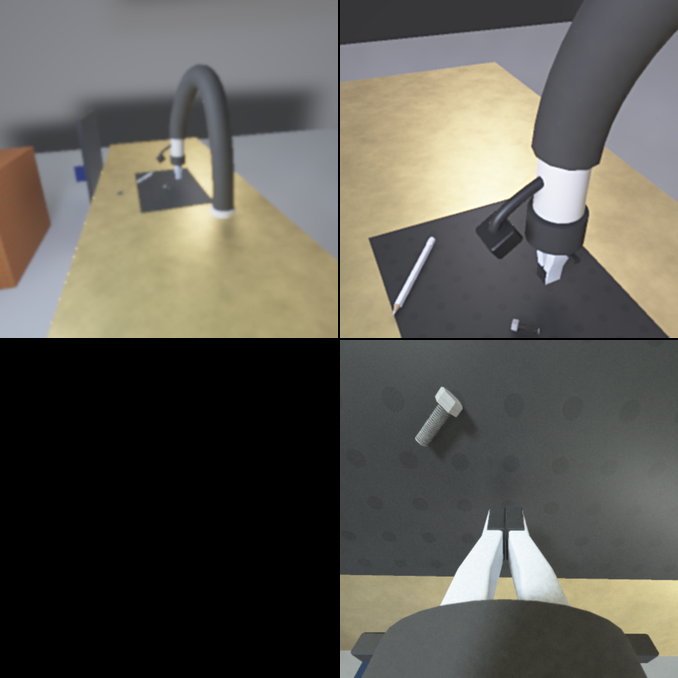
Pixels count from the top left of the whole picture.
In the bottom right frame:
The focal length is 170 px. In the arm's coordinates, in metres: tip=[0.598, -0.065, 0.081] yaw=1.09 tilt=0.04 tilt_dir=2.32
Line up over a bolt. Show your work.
Bolt: at (439, 415)
Spot straight below the gripper: (505, 501)
Gap right in the picture ≈ -0.039 m
Gap up in the picture ≈ 0.062 m
Picture right, in the arm's axes = (cos(yaw), sin(yaw)) = (cos(1.09), sin(1.09)) = (0.462, 0.887)
Picture up, in the arm's axes = (-sin(yaw), cos(yaw)) = (-0.887, 0.462)
Move = gap right * picture right + gap up * picture up = -0.039 * (0.462, 0.887) + 0.062 * (-0.887, 0.462) = (-0.073, -0.006) m
New position = tip + move = (0.598, -0.065) + (-0.073, -0.006) = (0.525, -0.071) m
Distance to move = sqrt((-0.073)^2 + (-0.006)^2) = 0.073 m
Already lined up (within 0.02 m)? 0.073 >= 0.02, so no
